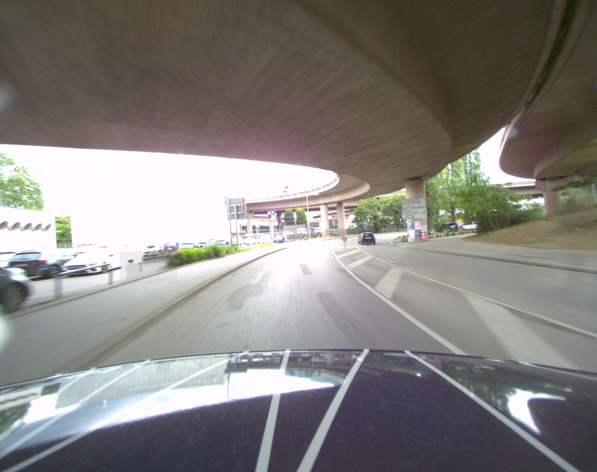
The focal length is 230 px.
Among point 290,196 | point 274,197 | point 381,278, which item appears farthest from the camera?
point 274,197

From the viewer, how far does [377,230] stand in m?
72.8

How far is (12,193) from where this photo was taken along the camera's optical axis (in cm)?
3599

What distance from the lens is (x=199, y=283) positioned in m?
7.59

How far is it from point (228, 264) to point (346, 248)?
1256cm

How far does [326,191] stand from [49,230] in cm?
4837

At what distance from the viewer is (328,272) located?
31.8 ft

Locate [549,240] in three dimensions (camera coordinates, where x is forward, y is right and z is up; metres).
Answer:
(15.22, 15.57, -0.29)

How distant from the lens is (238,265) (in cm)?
1175

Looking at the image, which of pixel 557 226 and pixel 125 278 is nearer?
pixel 125 278

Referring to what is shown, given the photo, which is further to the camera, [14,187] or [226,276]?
[14,187]

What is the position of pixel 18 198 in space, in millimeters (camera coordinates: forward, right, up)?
(36127, -46113, 6208)

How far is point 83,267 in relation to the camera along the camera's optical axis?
484 inches

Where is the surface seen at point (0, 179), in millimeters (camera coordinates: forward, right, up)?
(33429, -45686, 8706)

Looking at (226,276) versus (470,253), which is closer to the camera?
(226,276)

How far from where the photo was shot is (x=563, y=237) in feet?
49.7

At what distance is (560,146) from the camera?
79.8ft

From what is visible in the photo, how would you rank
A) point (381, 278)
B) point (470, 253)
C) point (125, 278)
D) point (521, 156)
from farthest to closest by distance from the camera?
point (521, 156) → point (470, 253) → point (125, 278) → point (381, 278)

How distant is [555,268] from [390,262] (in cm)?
557

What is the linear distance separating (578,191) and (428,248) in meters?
18.8

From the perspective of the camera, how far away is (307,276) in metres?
8.79

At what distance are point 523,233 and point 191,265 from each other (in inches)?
968

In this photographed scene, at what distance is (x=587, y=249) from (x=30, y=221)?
51.7 m
